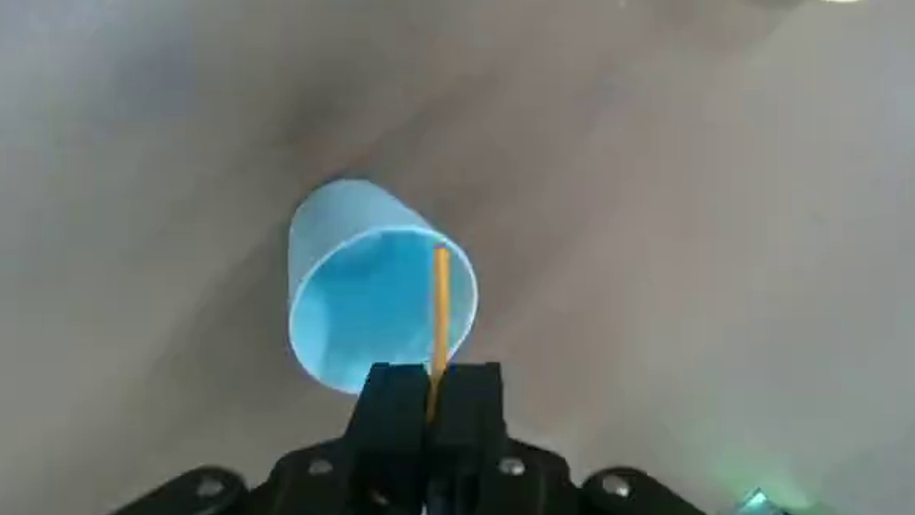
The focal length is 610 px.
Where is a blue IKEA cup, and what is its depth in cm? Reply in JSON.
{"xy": [380, 285], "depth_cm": 30.4}
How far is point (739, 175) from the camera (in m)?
0.390
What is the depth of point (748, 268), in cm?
42.5
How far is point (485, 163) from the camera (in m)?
0.323
